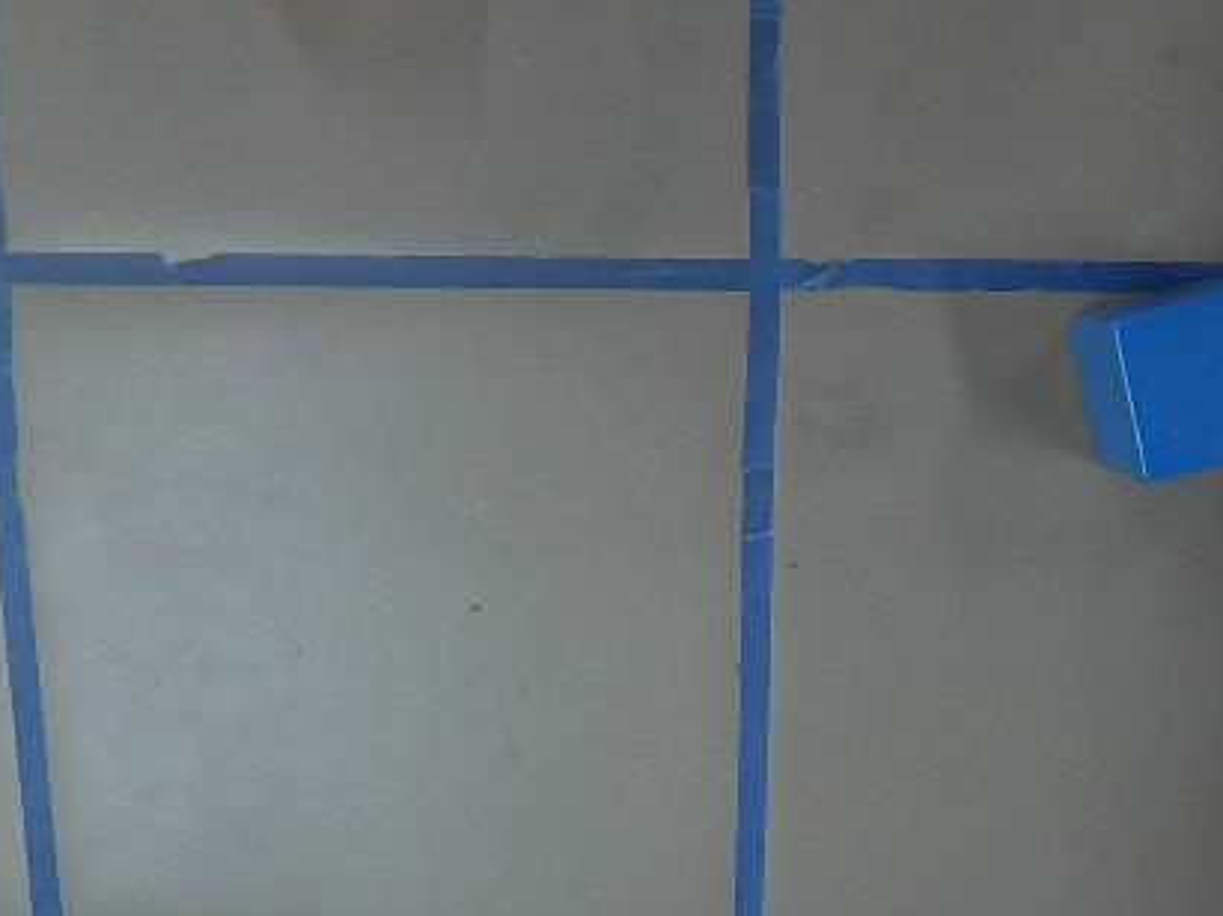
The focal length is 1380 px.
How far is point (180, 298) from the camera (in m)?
0.44
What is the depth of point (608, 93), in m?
0.43
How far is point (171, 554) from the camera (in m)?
0.46
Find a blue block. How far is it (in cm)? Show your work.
Location: (1188, 376)
Opposite edges: (1172, 295), (1208, 467)
Size in pixels = √((1208 - 1172)² + (467 - 295)²) = 176 px
True size ≈ 5.1 cm
Depth = focal length · true size / size in pixels = 1380 · 5.1 / 176 = 40.0 cm
